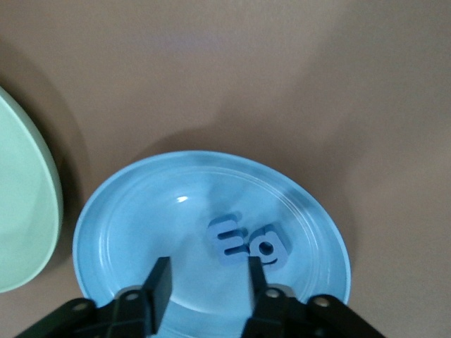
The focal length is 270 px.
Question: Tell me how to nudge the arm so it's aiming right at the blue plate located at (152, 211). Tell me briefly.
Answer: That's 0.043m left and 0.025m up.

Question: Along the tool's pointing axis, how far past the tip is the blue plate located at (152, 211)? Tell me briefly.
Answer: About 0.039m along the axis.

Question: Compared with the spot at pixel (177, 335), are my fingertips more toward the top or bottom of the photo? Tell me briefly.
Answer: The fingertips are closer to the top edge than the spot at pixel (177, 335).

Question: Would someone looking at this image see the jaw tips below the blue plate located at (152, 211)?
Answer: Yes.

